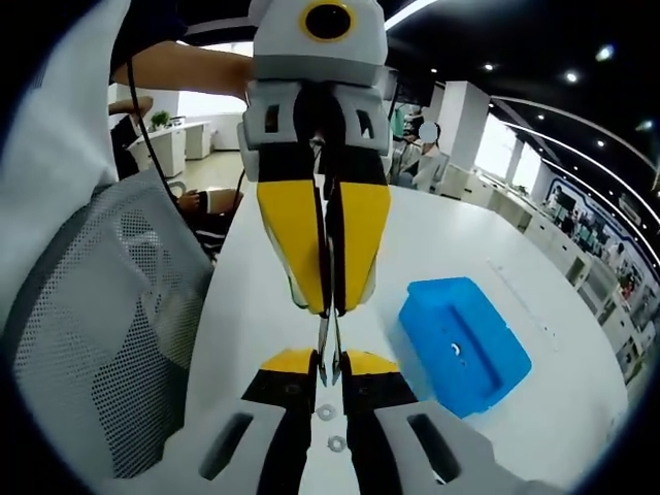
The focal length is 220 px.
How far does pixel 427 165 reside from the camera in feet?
6.468

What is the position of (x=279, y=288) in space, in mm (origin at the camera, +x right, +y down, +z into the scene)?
(-65, 46, 267)

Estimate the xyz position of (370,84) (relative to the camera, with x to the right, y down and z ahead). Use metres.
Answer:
(0.024, -0.104, 0.104)

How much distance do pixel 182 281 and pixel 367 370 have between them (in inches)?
9.75

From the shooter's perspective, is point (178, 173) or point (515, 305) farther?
point (178, 173)

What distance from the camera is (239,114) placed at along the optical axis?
11.289ft

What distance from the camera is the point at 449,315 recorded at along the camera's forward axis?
0.897 ft

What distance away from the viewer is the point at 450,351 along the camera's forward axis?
170 millimetres

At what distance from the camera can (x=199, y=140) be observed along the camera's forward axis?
9.982 ft

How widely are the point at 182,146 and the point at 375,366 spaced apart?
12.357 feet

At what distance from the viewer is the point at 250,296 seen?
24.5 cm

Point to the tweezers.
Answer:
(336,353)

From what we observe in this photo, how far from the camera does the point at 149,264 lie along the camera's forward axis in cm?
17.4

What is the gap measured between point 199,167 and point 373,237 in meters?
3.785

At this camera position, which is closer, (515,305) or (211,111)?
(515,305)

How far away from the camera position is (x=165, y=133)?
78.81 inches

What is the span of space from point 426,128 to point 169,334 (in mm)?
2342

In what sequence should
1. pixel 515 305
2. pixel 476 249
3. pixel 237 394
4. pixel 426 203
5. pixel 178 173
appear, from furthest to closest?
pixel 178 173, pixel 426 203, pixel 476 249, pixel 515 305, pixel 237 394
